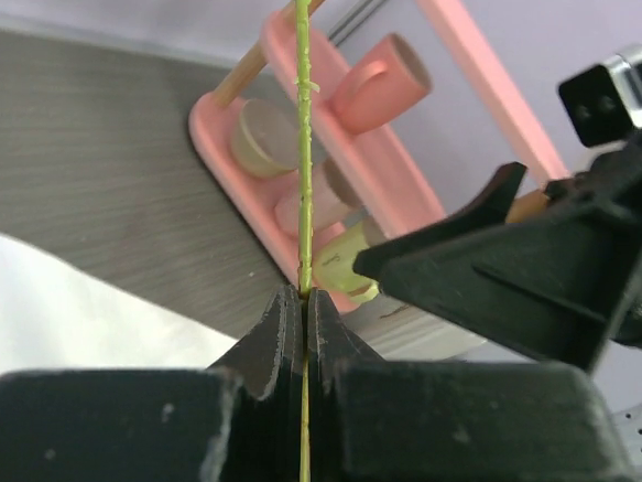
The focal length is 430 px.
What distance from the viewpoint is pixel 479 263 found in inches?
6.47

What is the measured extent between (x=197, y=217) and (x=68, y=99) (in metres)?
0.200

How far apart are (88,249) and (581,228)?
42.7 centimetres

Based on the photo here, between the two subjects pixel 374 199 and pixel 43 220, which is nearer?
pixel 43 220

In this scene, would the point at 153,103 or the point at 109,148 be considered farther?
the point at 153,103

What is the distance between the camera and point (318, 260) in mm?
608

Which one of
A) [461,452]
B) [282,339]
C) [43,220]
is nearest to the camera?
[461,452]

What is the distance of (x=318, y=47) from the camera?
587 mm

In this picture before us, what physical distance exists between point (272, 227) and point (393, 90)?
0.810ft

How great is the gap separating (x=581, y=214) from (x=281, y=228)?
1.575 feet

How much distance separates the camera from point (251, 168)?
59.5 centimetres

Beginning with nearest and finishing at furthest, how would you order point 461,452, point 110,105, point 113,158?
point 461,452 < point 113,158 < point 110,105

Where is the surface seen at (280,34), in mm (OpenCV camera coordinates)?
(-49, -247, 516)

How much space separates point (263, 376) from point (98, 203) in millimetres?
455

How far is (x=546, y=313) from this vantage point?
0.164 meters

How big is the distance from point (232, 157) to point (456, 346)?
15.43 inches

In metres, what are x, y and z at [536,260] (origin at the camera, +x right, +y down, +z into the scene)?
(0.081, 0.007, 0.164)

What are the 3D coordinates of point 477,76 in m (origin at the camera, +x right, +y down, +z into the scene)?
(0.147, -0.155, 0.409)

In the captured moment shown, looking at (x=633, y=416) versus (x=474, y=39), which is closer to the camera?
(x=474, y=39)

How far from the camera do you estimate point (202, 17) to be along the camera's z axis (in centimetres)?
66.3

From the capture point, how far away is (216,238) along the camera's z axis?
562 millimetres

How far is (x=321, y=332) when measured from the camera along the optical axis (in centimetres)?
10.0

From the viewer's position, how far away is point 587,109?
0.236 meters
